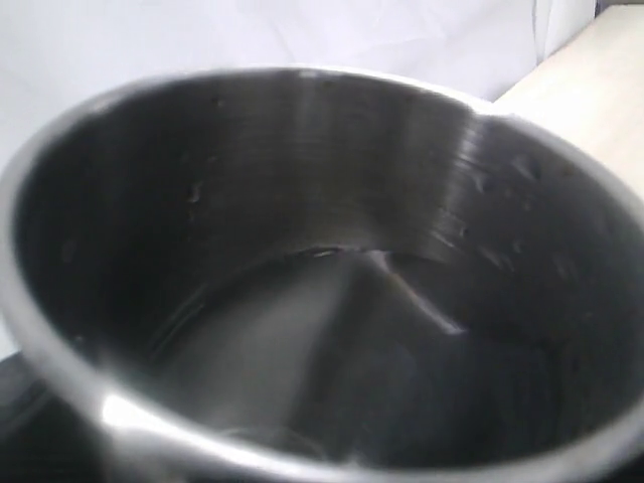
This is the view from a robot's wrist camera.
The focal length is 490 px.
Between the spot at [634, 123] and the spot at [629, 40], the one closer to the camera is the spot at [634, 123].
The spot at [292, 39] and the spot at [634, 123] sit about 0.37 metres from each other.
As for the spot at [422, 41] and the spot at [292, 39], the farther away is the spot at [422, 41].
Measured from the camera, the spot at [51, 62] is 0.33 metres away.
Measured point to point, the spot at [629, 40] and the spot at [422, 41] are 0.35 metres apart.
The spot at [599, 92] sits 0.60 metres from the camera.
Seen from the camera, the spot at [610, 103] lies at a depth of 0.57 metres.
